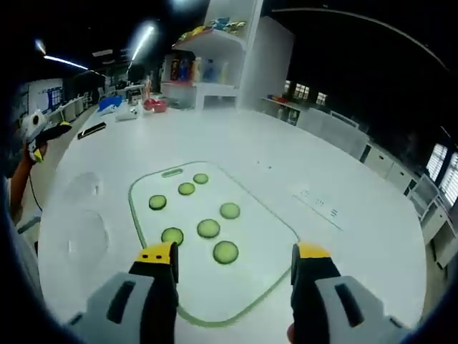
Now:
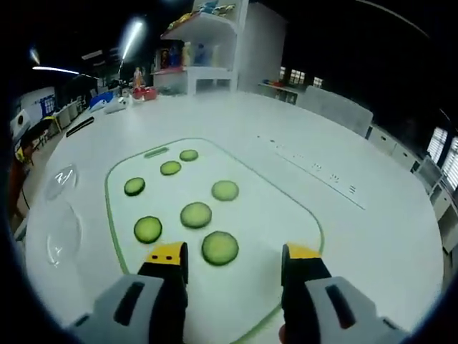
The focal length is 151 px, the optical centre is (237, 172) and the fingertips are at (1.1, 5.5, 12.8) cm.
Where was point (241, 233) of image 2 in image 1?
[241, 242]
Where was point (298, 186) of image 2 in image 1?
[287, 210]
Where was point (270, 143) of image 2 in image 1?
[268, 170]
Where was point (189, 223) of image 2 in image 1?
[204, 234]
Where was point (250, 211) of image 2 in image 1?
[247, 227]
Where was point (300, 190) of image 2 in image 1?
[288, 213]
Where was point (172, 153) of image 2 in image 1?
[186, 174]
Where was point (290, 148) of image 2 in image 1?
[286, 175]
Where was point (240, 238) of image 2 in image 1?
[240, 246]
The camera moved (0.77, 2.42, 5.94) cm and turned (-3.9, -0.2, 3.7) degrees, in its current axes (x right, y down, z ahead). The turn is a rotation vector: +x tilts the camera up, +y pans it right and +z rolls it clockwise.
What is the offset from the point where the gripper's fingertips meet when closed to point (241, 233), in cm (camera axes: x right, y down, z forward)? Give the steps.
In image 1: (241, 242)
Lens distortion: small
Corrected for the turn = (241, 242) rotated by (3.9, 0.2, -3.7) degrees = (245, 229)
Parallax in x = 245 - 241 = 4 px, too small to triangulate
Estimated depth ≈ 13.9 cm
Right of the camera ≈ 0.4 cm
Down from the camera ≈ 5.9 cm
Offset = (right, down, depth) - fingertips = (0.4, 5.9, 13.9) - (1.1, 5.5, 12.8) = (-0.7, 0.4, 1.1) cm
Between the fingers? maybe
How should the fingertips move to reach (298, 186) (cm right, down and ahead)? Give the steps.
In image 1: (287, 210)
Lens distortion: small
Corrected for the turn = (287, 210) rotated by (3.9, 0.2, -3.7) degrees = (289, 196)
Parallax in y = 196 - 186 = 10 px
Pixels from centre = 196 - 172 = 24 px
Depth = (focal length · move down - pixels from centre · move ahead) / parallax = (151 · 2.42 - 24 · 5.94) / 10 = (365.42 - 142.56) / 10 = 222.86 / 10 = 22.3 cm
Right of the camera ≈ 9.6 cm
Down from the camera ≈ 2.2 cm
Offset = (right, down, depth) - fingertips = (9.6, 2.2, 22.3) - (1.1, 5.5, 12.8) = (8.5, -3.3, 9.5) cm
Between the fingers? no
